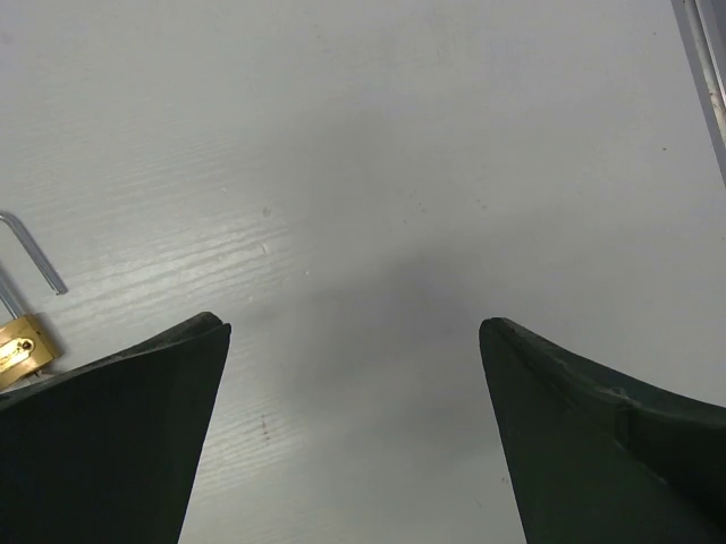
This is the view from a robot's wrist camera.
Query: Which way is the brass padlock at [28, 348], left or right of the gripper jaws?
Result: left
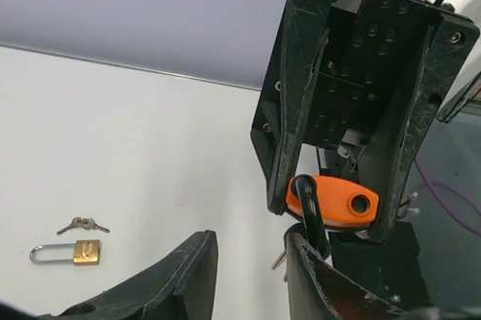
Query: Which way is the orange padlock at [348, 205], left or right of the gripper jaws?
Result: right
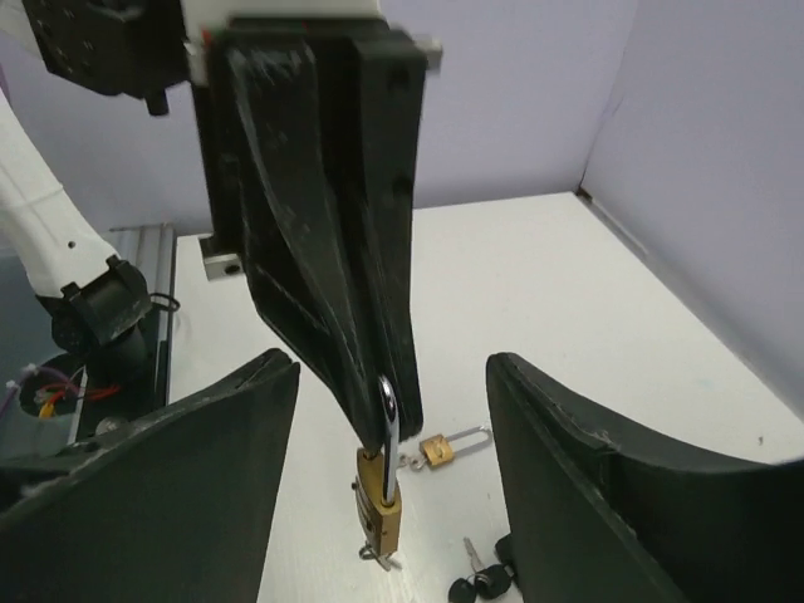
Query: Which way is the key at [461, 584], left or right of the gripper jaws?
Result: right
